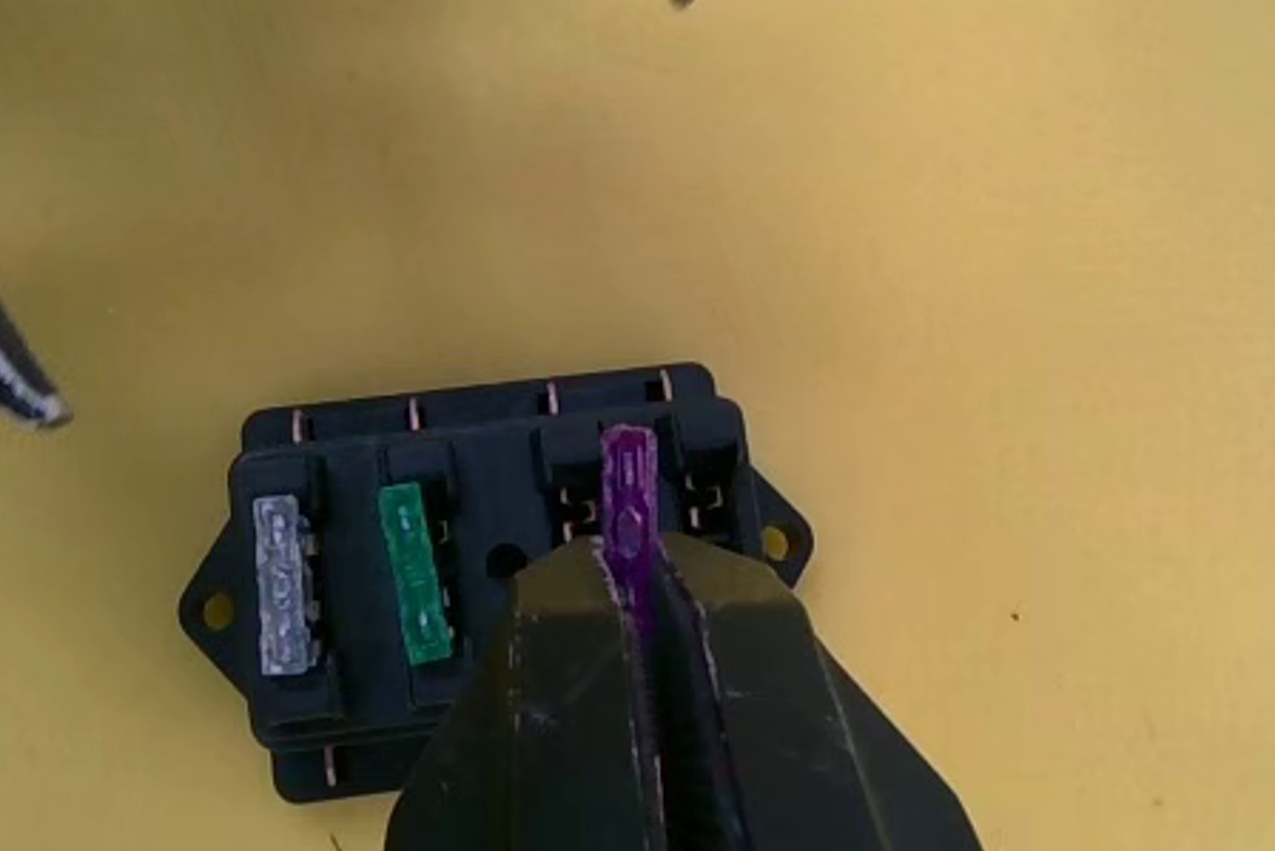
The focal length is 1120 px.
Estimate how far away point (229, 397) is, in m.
0.151
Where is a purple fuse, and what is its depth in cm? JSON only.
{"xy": [627, 522], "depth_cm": 9.4}
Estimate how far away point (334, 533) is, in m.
0.137
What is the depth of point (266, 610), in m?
0.130
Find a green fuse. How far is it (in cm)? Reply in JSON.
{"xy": [399, 502], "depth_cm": 13.5}
